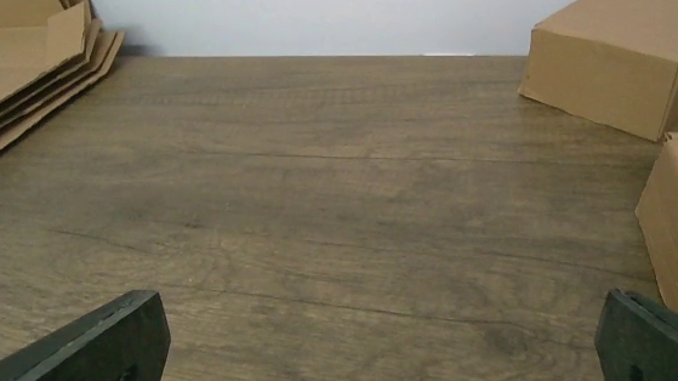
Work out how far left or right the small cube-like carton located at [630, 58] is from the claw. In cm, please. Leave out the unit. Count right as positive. 16.0
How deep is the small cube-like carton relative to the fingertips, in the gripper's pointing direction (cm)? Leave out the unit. 22.8
